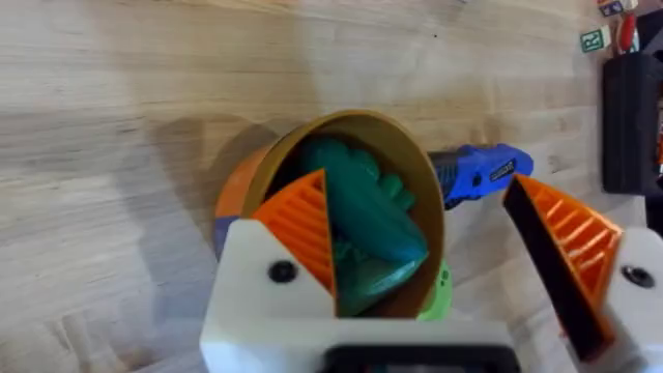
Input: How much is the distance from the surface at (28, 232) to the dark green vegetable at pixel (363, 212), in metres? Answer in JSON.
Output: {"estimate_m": 0.185}
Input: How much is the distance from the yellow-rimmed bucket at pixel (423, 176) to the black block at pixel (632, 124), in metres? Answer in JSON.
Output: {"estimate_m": 0.572}
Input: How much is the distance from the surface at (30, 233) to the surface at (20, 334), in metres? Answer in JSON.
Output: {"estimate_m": 0.053}
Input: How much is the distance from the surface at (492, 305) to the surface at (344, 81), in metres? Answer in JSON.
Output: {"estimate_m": 0.309}
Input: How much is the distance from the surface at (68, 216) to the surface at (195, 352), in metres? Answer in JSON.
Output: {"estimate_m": 0.115}
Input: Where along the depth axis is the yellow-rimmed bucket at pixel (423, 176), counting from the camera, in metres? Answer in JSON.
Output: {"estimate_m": 0.258}
